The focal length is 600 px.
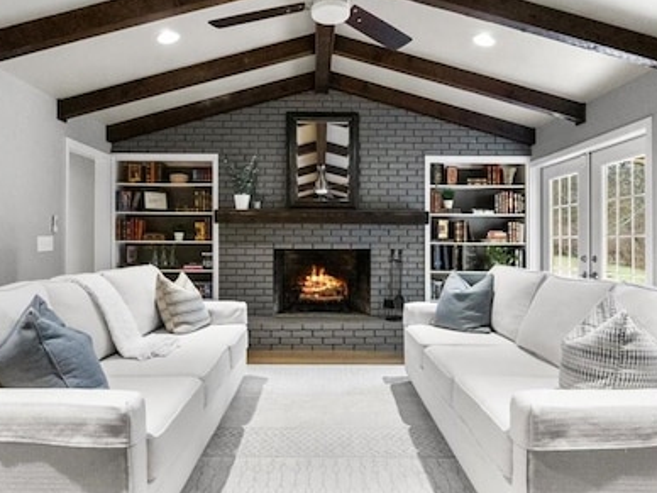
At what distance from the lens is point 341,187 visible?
21.3 feet

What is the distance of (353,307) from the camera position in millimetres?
6925

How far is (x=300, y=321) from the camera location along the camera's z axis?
629cm

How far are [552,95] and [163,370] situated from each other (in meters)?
4.06

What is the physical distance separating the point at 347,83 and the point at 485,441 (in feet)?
15.6

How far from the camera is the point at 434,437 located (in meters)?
3.35

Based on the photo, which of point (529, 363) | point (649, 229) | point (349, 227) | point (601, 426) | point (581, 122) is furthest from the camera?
point (349, 227)

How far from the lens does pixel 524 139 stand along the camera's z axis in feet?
21.2

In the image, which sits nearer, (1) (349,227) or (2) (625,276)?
(2) (625,276)

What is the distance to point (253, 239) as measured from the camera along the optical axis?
6482 mm

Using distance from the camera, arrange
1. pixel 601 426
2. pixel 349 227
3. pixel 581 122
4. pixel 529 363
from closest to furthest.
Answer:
pixel 601 426, pixel 529 363, pixel 581 122, pixel 349 227

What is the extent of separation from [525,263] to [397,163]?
5.76 feet

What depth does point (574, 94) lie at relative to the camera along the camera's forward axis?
510 centimetres

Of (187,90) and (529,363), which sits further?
(187,90)

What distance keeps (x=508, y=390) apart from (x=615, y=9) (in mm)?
2371

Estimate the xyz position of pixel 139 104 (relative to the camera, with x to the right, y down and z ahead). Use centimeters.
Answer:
(-185, -139, 589)

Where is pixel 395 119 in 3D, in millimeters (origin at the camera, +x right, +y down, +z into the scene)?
(727, -1380, 6549)

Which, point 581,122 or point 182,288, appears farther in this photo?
point 581,122

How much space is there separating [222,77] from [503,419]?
411 centimetres

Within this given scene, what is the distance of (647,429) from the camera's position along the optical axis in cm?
183

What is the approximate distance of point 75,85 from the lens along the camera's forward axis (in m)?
4.87

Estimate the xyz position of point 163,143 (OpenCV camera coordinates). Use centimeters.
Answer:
(-178, -112, 652)

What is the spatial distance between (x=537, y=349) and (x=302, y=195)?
11.9 ft
